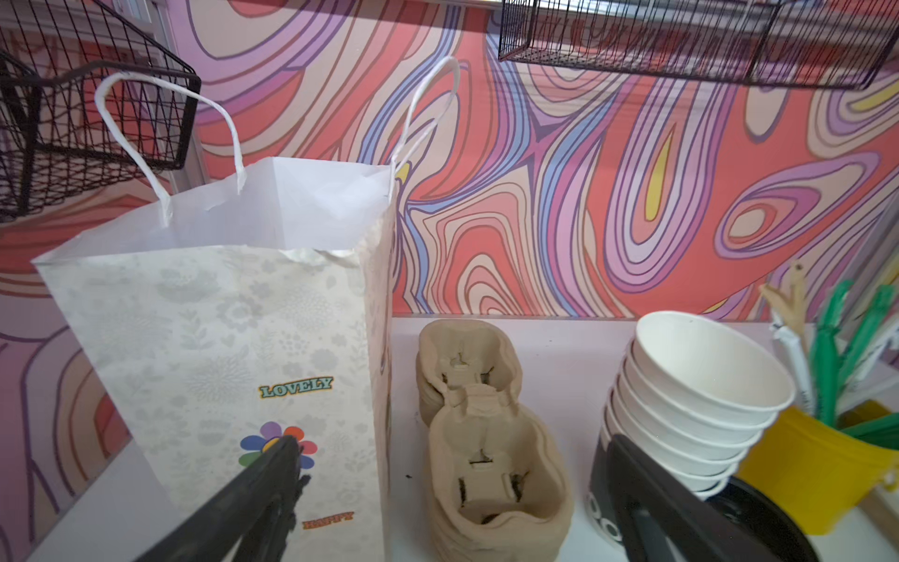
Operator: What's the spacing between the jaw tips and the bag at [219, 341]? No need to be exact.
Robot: 4 inches
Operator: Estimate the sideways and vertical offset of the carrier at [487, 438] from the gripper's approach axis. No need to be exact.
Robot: 1 inch right; 6 inches down
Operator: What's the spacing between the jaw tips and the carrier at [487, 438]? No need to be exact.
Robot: 8 inches
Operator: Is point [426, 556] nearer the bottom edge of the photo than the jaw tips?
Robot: yes
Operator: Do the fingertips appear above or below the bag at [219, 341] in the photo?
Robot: below
